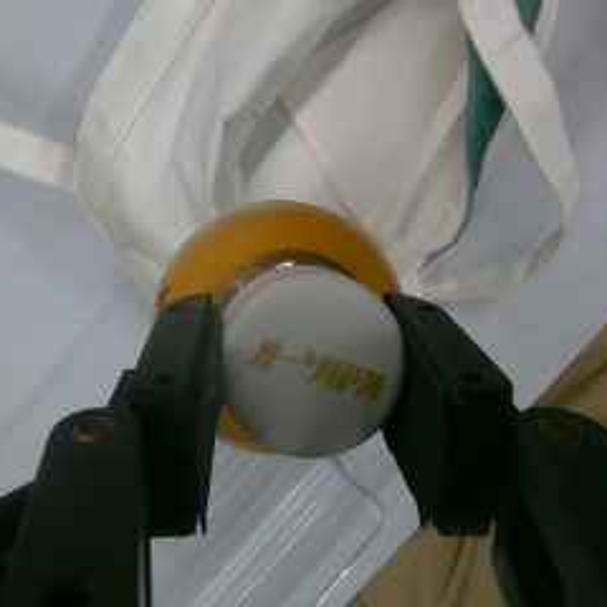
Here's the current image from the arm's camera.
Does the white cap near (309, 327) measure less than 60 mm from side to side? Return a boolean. True
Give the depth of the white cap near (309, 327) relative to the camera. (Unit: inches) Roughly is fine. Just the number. 3
